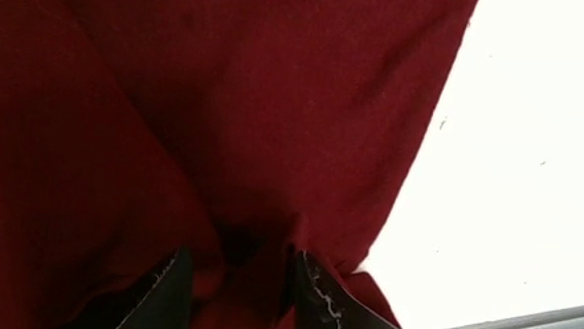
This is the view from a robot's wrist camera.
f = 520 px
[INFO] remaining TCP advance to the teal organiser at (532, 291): Not in the image
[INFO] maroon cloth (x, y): (172, 80)
